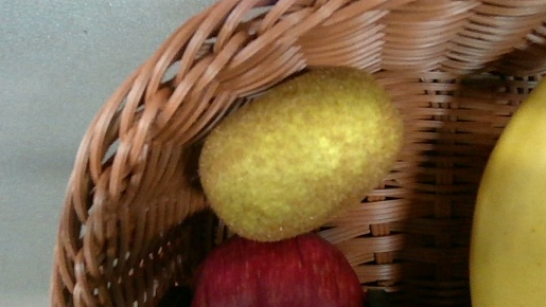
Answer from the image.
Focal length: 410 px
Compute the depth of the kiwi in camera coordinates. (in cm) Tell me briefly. From the lens, the kiwi is about 11.3 centimetres away.
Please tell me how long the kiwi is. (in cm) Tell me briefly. Judging from the image, the kiwi is about 6.3 centimetres long.
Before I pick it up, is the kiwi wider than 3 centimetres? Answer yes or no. Yes
